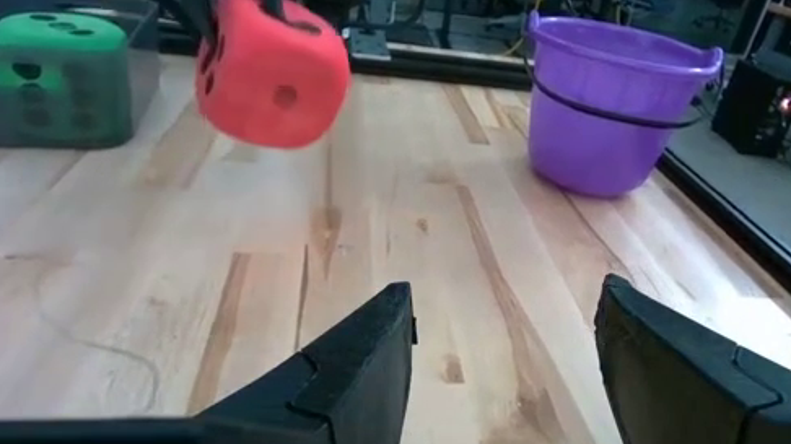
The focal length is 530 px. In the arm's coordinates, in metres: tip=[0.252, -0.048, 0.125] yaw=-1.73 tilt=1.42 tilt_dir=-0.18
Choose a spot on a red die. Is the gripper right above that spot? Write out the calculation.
Red die: at (272, 83)
Spot straight below the gripper: below the image
Error right in the image: about -0.125 m
Error up in the image: about 0.241 m
Image right, in the arm's axes = (cos(yaw), sin(yaw)) = (cos(-1.73), sin(-1.73)) = (-0.159, -0.987)
Image up, in the arm's axes = (-sin(yaw), cos(yaw)) = (0.987, -0.159)
Move = error right * image right + error up * image up = -0.125 * (-0.159, -0.987) + 0.241 * (0.987, -0.159) = (0.258, 0.085) m
Target = tip + move = (0.252, -0.048) + (0.258, 0.085) = (0.510, 0.037) m
Distance to move = sqrt(0.258^2 + 0.085^2) = 0.272 m
Lined up (within 0.02 m)? 0.272 >= 0.02, so no
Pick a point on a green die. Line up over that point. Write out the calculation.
Green die: at (59, 51)
Spot straight below the gripper: below the image
Error right in the image: about -0.295 m
Error up in the image: about 0.296 m
Image right, in the arm's axes = (cos(yaw), sin(yaw)) = (cos(-1.73), sin(-1.73)) = (-0.159, -0.987)
Image up, in the arm's axes = (-sin(yaw), cos(yaw)) = (0.987, -0.159)
Move = error right * image right + error up * image up = -0.295 * (-0.159, -0.987) + 0.296 * (0.987, -0.159) = (0.339, 0.244) m
Target = tip + move = (0.252, -0.048) + (0.339, 0.244) = (0.591, 0.196) m
Distance to move = sqrt(0.339^2 + 0.244^2) = 0.418 m
Lined up already (within 0.02 m)? 0.418 >= 0.02, so no
